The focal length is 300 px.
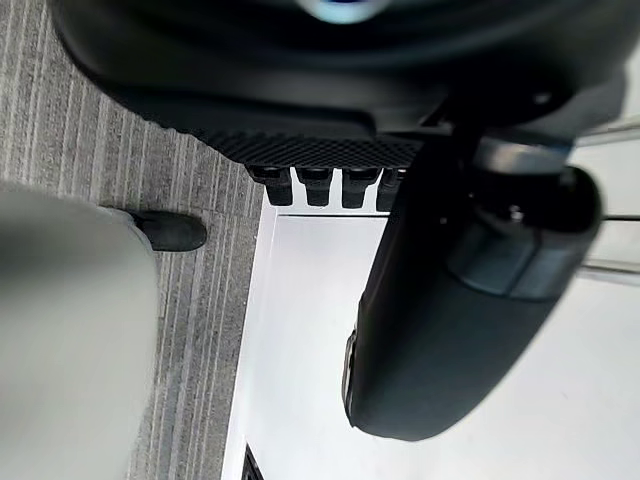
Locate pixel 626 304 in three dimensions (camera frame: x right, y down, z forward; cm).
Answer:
(12.8, 2.3, 12.9)

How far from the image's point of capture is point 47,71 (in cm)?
42.4

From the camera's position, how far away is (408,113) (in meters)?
0.048

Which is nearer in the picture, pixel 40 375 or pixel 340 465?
pixel 40 375

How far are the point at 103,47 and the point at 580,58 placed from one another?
6.5cm

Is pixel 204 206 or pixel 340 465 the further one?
pixel 204 206

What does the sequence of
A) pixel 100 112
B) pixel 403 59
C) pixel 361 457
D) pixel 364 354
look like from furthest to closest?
1. pixel 100 112
2. pixel 361 457
3. pixel 364 354
4. pixel 403 59

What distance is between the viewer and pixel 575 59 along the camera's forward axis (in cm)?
4.0

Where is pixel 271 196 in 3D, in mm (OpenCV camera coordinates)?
(-30, -27, 143)

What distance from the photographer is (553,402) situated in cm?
14.8

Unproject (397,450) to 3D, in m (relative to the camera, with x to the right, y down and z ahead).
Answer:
(0.051, 0.158, 0.236)

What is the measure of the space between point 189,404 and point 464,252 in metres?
0.690

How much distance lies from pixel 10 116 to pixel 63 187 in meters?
0.113

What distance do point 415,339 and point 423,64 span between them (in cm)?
4.2

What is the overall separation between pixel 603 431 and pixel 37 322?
0.248 m

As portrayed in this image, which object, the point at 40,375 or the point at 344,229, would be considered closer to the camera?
the point at 40,375

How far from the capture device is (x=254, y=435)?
20.20 inches

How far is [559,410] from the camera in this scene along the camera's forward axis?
0.145 metres

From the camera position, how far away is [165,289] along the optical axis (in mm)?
539

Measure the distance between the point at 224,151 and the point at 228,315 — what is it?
1.885 ft

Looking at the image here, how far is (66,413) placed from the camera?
4.94 inches

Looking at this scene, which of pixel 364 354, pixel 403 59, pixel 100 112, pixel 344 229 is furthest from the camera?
pixel 100 112

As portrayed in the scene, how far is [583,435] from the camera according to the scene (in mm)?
135
